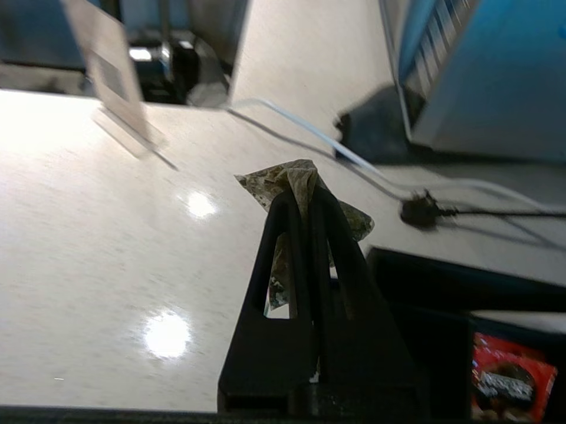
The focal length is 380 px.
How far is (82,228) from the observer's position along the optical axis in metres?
0.379

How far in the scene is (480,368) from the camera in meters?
0.295

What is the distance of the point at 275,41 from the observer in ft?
1.931

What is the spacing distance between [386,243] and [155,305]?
0.247 m

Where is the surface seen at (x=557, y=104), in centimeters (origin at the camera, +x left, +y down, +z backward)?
(-28.6, -11.2, -39.8)

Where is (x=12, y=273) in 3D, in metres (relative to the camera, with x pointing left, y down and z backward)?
(0.256, 0.058, -0.347)

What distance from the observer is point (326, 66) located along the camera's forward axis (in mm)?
559

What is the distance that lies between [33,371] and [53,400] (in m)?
0.031

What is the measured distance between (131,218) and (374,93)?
347 millimetres

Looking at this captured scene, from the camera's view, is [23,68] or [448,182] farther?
[23,68]

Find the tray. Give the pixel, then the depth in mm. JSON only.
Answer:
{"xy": [460, 283], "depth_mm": 305}

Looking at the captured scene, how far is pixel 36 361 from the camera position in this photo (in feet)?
1.004

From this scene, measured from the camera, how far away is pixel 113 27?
0.343m

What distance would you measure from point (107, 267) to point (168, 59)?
100.6cm

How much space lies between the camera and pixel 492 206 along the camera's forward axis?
456 mm

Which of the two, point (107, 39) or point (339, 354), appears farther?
point (107, 39)

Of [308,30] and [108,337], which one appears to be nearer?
[108,337]

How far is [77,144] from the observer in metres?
0.441
